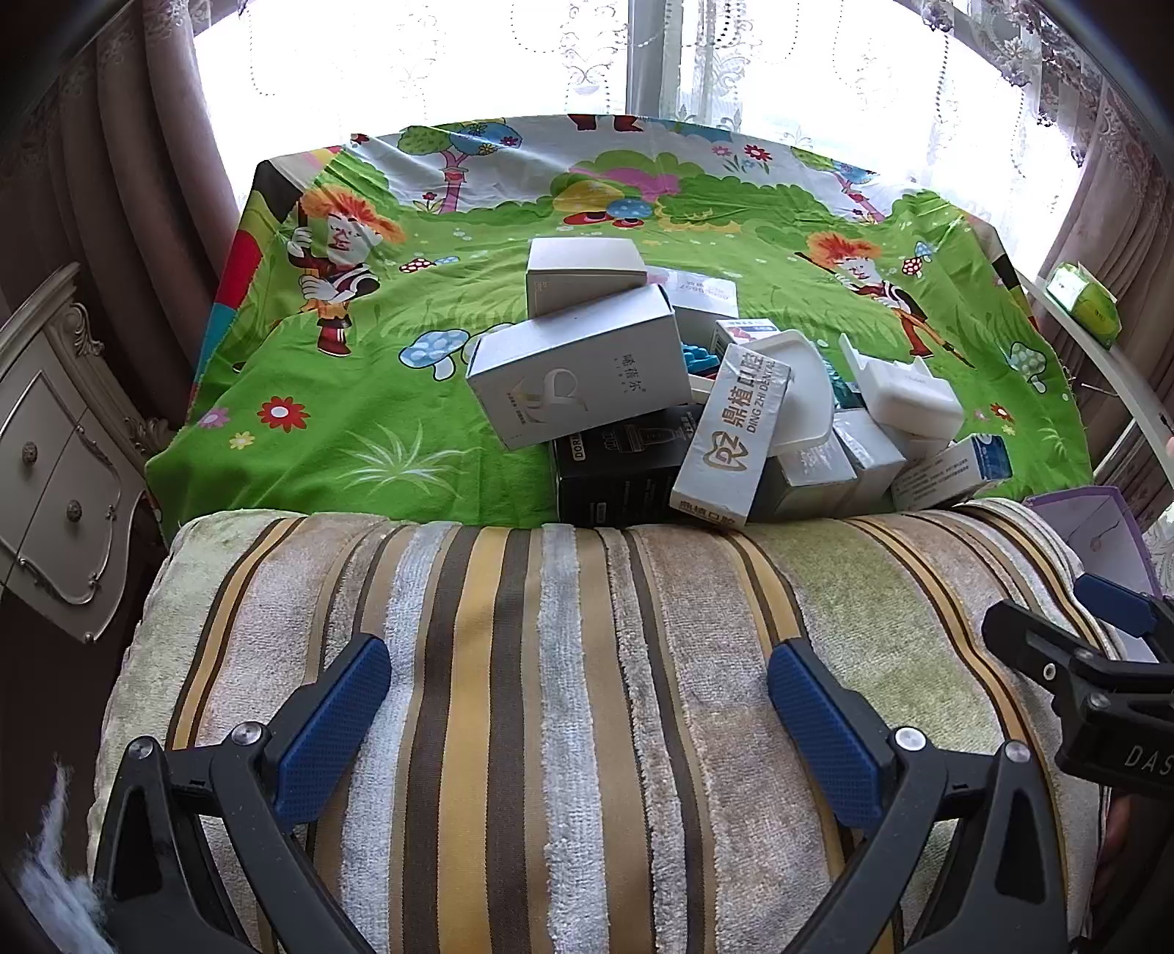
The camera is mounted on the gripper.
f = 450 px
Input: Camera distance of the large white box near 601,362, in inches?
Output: Roughly 6.5 inches
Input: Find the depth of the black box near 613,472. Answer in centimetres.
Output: Roughly 18.3 centimetres
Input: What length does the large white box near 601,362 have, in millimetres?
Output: Roughly 81 millimetres
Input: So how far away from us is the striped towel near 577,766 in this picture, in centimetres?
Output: Roughly 8.6 centimetres
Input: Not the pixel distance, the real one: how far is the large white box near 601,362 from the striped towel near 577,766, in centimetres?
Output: Roughly 13.6 centimetres
